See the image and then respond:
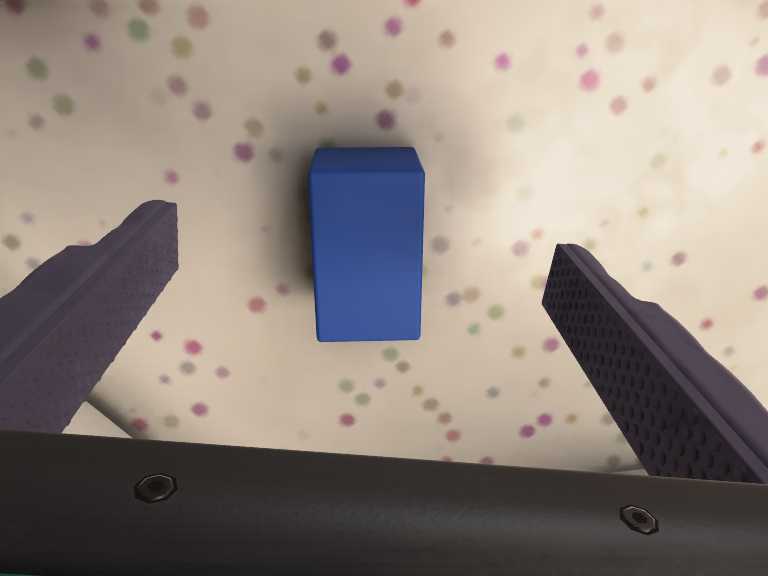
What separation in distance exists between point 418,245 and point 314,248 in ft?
0.14

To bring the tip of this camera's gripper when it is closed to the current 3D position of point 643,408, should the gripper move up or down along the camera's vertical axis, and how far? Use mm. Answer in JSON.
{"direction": "down", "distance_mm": 40}

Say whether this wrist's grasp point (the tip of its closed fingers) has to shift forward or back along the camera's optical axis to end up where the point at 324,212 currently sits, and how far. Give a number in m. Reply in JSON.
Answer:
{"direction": "forward", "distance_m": 0.025}

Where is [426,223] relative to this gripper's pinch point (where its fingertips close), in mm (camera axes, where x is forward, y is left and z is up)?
(76, -26, 19)

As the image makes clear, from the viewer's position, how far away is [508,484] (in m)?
0.08

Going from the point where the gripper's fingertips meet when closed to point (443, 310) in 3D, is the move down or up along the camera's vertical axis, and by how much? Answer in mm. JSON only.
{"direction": "down", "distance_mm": 23}

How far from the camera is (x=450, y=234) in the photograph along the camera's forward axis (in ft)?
0.94

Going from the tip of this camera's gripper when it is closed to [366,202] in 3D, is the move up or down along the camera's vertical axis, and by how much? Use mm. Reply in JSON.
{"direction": "up", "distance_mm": 22}

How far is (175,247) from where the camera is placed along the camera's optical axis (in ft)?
0.65

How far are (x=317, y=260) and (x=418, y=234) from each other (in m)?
0.04

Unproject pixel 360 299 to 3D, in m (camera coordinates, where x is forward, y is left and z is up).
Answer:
(0.249, 0.010, -0.005)

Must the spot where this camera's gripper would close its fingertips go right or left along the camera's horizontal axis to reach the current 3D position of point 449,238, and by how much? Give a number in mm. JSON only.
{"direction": "right", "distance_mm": 37}

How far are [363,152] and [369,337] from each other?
0.08 metres

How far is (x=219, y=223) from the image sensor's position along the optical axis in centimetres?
28.0

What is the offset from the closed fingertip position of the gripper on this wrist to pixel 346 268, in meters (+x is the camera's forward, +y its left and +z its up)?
(0.035, 0.010, -0.003)

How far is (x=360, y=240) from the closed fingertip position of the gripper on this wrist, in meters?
0.03

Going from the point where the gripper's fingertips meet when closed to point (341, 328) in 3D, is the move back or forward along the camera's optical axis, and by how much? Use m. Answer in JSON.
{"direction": "forward", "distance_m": 0.047}

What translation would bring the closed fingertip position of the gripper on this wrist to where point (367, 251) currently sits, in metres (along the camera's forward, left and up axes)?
(0.032, 0.001, 0.003)

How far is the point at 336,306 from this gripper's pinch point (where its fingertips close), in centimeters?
4.9

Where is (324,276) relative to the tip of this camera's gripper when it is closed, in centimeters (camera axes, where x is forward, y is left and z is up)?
(3.6, 1.9, -0.7)
